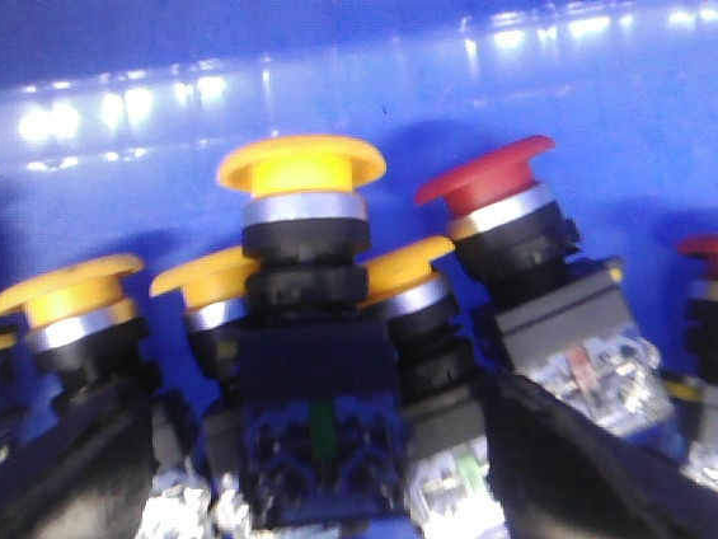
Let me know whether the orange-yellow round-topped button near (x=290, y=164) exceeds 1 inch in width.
No.
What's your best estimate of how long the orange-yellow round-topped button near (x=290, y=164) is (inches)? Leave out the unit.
1.4
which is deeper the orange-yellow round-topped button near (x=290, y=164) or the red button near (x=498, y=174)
red button
